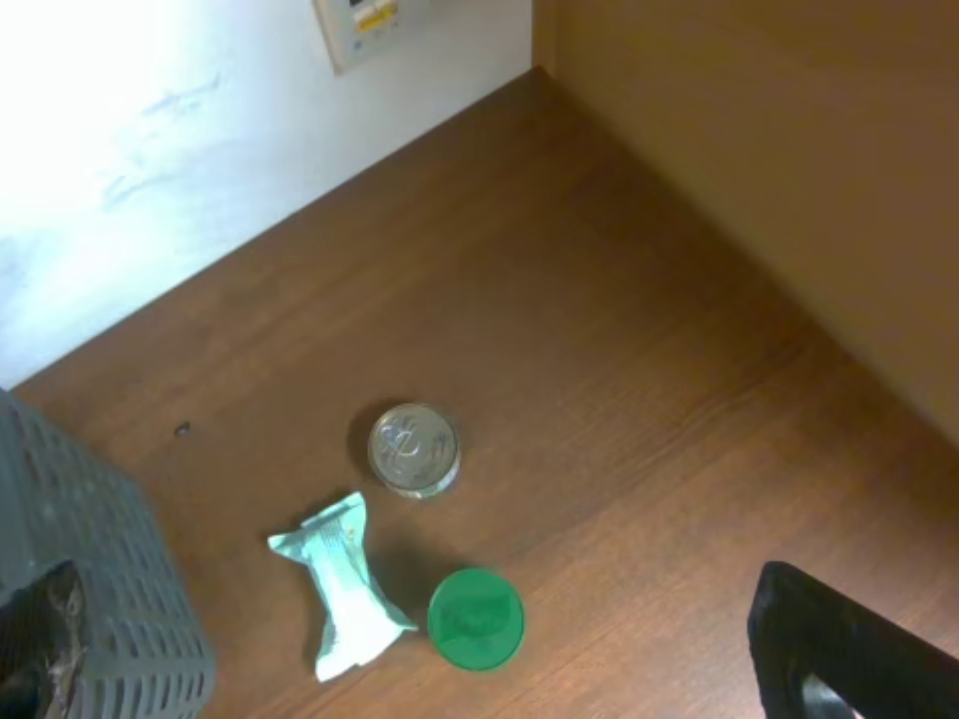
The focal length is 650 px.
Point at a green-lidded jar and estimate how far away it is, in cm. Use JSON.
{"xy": [476, 606], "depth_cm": 43.6}
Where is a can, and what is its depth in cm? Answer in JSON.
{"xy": [414, 440], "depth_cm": 54.1}
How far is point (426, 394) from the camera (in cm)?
58.8
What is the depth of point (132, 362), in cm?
63.7
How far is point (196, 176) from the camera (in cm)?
57.6
